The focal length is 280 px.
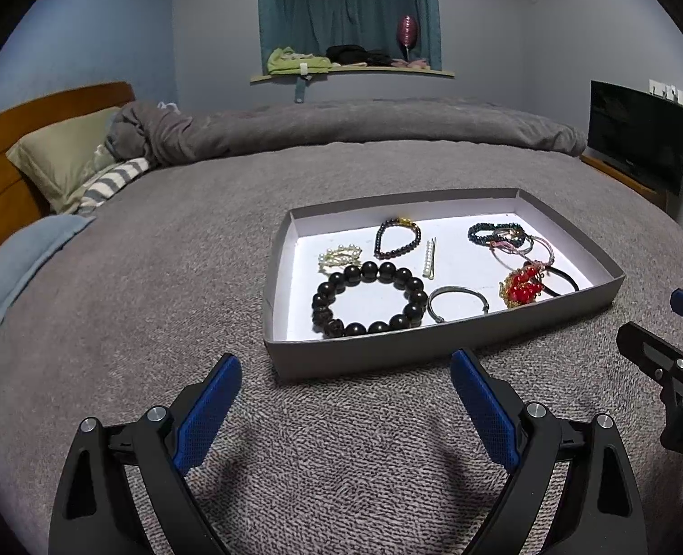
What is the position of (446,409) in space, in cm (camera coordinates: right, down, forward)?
(5.7, 7.2, 13.4)

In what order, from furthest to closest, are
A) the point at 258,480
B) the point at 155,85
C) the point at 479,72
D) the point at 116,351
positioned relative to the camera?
the point at 479,72, the point at 155,85, the point at 116,351, the point at 258,480

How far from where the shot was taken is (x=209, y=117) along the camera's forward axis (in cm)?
78.1

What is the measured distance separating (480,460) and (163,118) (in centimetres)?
113.6

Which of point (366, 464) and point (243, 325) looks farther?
point (243, 325)

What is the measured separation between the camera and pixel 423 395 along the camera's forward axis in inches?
5.62

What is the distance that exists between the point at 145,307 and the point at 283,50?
7.782ft

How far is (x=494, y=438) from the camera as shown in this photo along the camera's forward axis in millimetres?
65

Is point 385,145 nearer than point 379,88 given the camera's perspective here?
Yes

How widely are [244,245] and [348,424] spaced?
23.0 cm

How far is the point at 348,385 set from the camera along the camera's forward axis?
0.154 metres

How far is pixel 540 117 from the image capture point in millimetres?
722

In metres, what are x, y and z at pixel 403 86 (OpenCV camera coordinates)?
(0.478, -1.498, 1.778)

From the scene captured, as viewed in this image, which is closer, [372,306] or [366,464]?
[366,464]

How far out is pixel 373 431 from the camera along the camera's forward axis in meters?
0.129

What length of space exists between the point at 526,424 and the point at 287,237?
9.88 inches

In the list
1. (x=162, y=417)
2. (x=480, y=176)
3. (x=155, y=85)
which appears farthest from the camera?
(x=155, y=85)

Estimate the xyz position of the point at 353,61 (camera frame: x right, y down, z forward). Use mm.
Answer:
(82, -1678, 1693)

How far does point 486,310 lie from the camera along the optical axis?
0.186m

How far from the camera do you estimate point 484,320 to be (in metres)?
0.139

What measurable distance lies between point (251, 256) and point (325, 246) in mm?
77

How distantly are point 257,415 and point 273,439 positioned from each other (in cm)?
1.8

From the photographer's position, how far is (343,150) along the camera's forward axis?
24.99 inches
